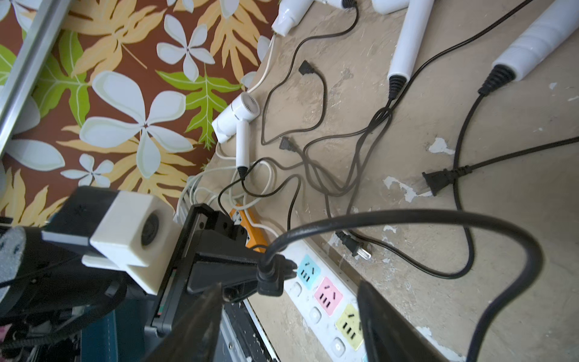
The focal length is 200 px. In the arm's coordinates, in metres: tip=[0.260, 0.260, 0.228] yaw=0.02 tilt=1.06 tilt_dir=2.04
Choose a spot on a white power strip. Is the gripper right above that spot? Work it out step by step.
White power strip: at (322, 292)
Going straight down, the gripper lands at: (398, 289)
Offset right in the picture ~ -0.090 m
Offset up in the picture ~ -0.004 m
Picture right, in the arm's axes = (cos(yaw), sin(yaw)) = (cos(0.02), sin(0.02)) = (1.000, 0.020)
Picture up, in the arm's axes = (-sin(yaw), cos(yaw)) = (-0.020, 1.000)
Move = offset right * picture right + offset up * picture up = -0.090 * (1.000, 0.020) + (-0.004) * (-0.020, 1.000) = (-0.090, -0.006) m
Target = tip + move = (0.260, 0.260) + (-0.090, -0.006) = (0.170, 0.254) m
Length of the move = sqrt((-0.090)**2 + (-0.006)**2) = 0.090 m
Lined up (within 0.02 m)? 0.090 >= 0.02, so no
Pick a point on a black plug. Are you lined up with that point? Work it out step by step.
Black plug: at (439, 179)
Going straight down, the gripper lands at: (398, 289)
Offset right in the picture ~ 0.072 m
Offset up in the picture ~ 0.113 m
Picture right, in the arm's axes = (cos(yaw), sin(yaw)) = (cos(0.02), sin(0.02)) = (1.000, 0.020)
Picture up, in the arm's axes = (-sin(yaw), cos(yaw)) = (-0.020, 1.000)
Move = offset right * picture right + offset up * picture up = 0.072 * (1.000, 0.020) + 0.113 * (-0.020, 1.000) = (0.070, 0.114) m
Target = tip + move = (0.260, 0.260) + (0.070, 0.114) = (0.330, 0.374) m
Length of the move = sqrt(0.070**2 + 0.114**2) = 0.134 m
Lined up (within 0.02 m)? 0.134 >= 0.02, so no
